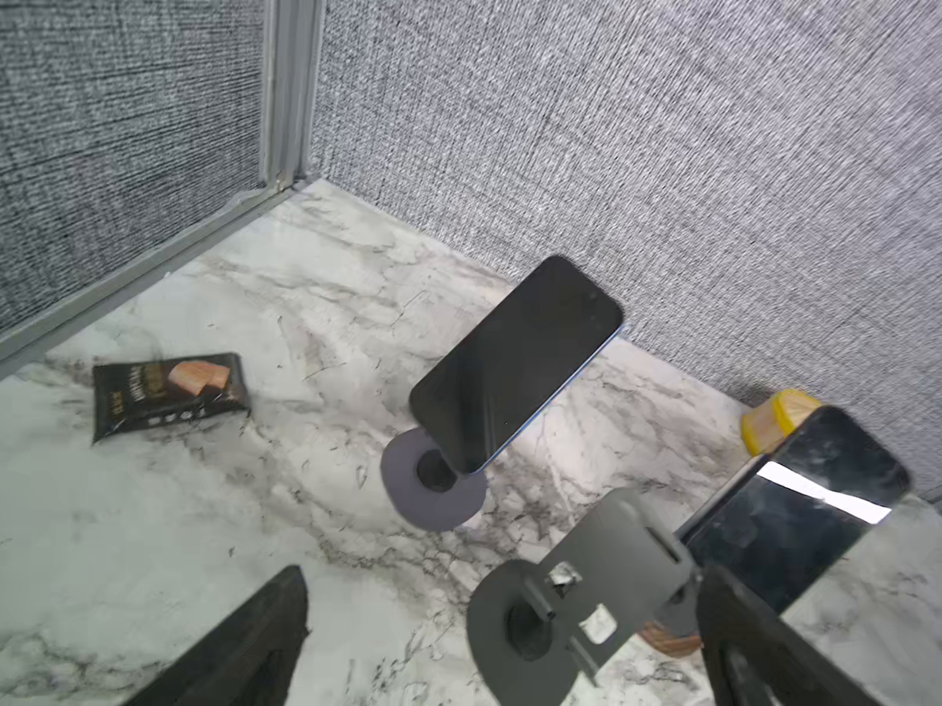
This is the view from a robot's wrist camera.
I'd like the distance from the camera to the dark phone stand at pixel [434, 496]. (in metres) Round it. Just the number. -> 0.29
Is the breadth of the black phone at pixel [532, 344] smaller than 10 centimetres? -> Yes.
